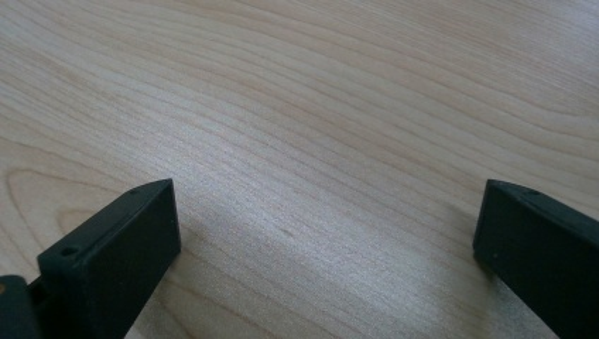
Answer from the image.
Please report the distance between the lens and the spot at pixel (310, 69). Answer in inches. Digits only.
5.1
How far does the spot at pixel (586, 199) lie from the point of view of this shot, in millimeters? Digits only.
103
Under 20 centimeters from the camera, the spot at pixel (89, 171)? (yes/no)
Yes
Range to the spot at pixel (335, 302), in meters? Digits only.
0.089
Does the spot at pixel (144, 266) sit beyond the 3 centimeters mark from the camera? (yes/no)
Yes
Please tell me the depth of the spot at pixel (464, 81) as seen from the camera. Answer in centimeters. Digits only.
12.7
